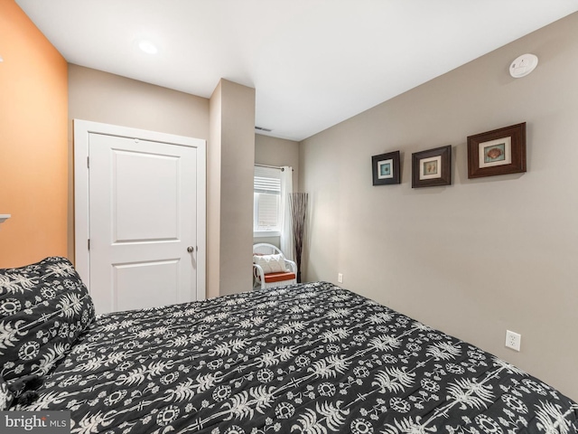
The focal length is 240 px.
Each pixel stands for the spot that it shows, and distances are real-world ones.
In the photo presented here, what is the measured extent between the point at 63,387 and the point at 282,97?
2741 millimetres

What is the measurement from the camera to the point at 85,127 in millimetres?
2092

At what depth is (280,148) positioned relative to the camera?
395cm

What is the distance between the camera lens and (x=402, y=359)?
1032 mm

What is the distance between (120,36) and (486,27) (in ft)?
8.51

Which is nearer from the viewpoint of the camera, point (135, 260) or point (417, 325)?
point (417, 325)

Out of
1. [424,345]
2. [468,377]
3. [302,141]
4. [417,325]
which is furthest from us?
[302,141]

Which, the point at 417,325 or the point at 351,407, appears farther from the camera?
the point at 417,325

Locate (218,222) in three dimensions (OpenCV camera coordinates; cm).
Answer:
(-70, 6, 234)

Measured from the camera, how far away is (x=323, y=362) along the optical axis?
101cm

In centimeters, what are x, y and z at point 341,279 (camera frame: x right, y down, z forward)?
(74, 88, 331)

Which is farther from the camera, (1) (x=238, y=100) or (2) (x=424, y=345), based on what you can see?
(1) (x=238, y=100)

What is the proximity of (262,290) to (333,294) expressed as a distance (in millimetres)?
559

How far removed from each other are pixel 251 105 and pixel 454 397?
101 inches

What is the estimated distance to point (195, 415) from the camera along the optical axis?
0.74m

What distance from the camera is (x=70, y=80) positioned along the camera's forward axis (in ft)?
6.76

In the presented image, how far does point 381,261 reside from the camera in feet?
8.98

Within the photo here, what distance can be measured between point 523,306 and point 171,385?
2265mm

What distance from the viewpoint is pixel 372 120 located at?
2861mm

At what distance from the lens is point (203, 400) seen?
2.61 feet

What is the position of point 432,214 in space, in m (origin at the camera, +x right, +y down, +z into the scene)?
(1.37, -0.02, 2.26)

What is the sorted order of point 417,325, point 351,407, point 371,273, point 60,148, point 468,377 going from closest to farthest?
point 351,407 < point 468,377 < point 417,325 < point 60,148 < point 371,273

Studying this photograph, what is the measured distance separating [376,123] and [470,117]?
3.29ft
